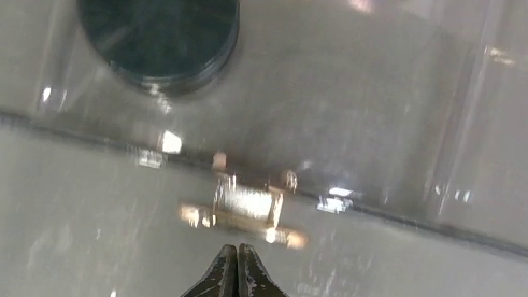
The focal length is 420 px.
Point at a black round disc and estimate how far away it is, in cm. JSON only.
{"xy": [158, 9], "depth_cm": 11.3}
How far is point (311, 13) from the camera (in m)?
0.158
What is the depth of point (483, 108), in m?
0.166
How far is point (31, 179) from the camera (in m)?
0.153
